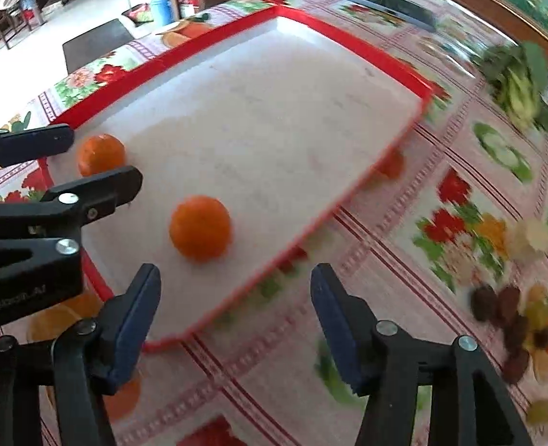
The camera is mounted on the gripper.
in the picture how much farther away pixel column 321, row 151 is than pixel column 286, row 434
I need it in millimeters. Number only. 78
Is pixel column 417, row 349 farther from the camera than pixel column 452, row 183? No
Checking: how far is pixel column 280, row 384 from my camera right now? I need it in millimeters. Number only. 147
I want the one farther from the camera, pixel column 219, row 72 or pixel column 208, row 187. pixel column 219, row 72
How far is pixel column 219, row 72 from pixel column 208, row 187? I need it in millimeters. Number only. 131
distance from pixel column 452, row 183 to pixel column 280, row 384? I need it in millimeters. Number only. 194
